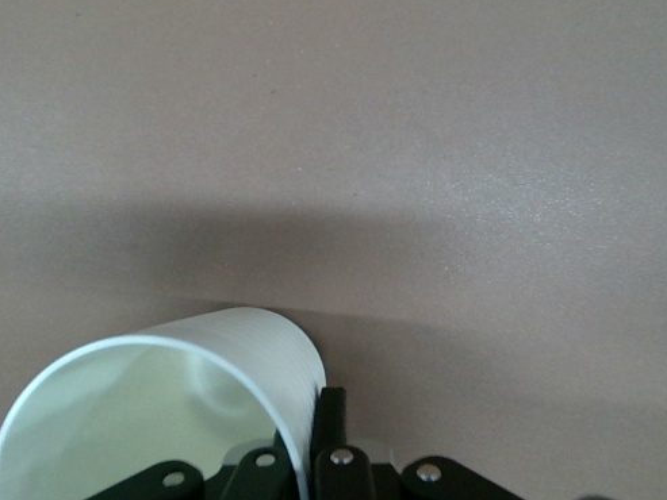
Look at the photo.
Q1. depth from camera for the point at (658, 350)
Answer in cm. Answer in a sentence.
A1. From the viewpoint of this photo, the point at (658, 350) is 18.4 cm away.

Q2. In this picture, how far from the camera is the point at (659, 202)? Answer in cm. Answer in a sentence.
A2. From the lens, the point at (659, 202) is about 18.2 cm away.

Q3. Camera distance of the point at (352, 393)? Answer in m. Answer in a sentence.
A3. The point at (352, 393) appears at a camera distance of 0.195 m.

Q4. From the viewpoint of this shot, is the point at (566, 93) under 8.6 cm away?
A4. No

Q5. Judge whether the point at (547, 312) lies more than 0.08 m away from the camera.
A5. Yes

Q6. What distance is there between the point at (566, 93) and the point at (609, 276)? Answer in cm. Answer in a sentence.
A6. The segment joining the point at (566, 93) and the point at (609, 276) has a length of 6.7 cm.

